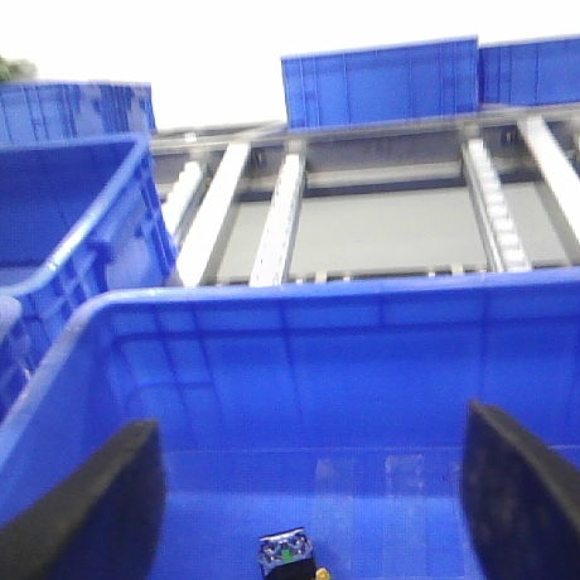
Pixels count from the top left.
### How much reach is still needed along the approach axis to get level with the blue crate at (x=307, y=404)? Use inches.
~12.8 in

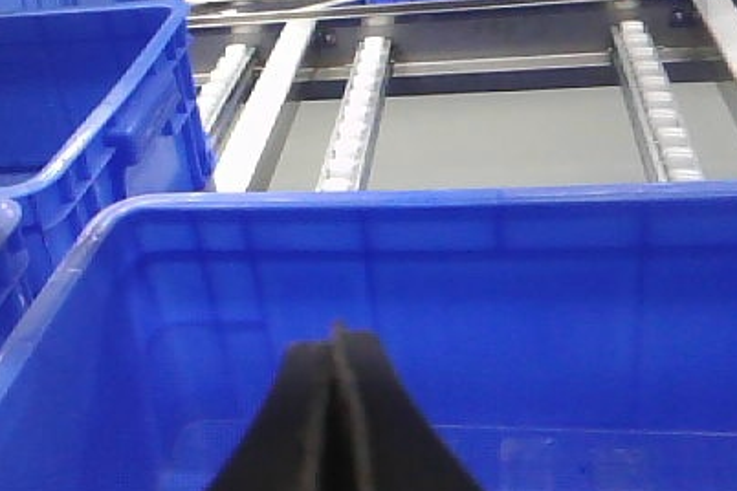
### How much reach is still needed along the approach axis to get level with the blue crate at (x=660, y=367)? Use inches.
~12.6 in

